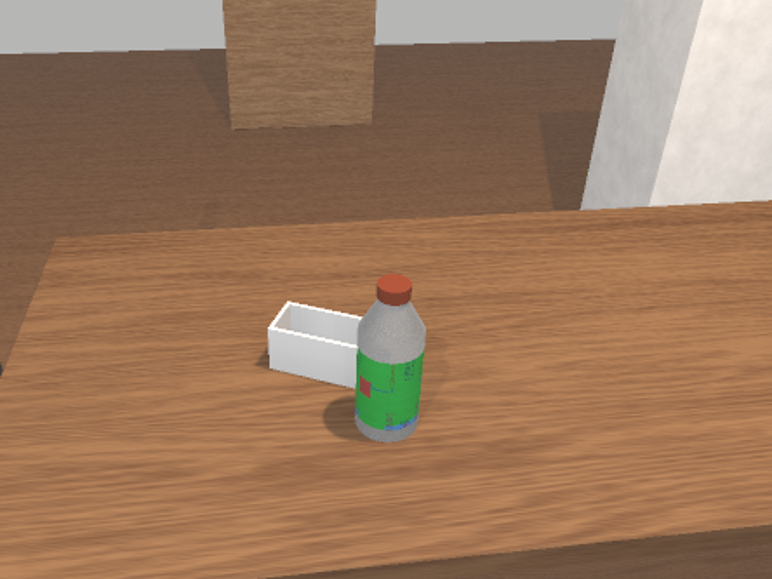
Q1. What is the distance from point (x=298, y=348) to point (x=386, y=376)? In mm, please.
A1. 134

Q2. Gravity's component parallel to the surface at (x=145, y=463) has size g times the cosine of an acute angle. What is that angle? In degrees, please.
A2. 90

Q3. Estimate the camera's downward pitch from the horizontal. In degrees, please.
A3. 33

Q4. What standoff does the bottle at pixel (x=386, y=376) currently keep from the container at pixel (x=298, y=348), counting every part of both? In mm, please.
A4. 20

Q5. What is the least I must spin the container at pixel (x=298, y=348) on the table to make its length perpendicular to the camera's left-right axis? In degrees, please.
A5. 75

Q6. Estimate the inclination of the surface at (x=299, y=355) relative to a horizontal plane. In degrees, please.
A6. 90

